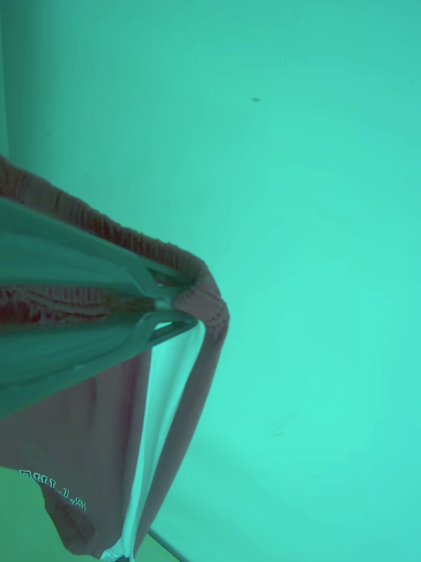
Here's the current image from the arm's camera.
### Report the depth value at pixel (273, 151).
31.5 cm

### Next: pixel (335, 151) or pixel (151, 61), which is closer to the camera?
pixel (335, 151)

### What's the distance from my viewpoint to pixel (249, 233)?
36.6 cm

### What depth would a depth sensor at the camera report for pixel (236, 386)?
49.3 cm

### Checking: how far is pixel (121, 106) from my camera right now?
38.1 cm

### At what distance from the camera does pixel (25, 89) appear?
44.5 cm

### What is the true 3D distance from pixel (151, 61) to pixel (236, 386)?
48.2 cm

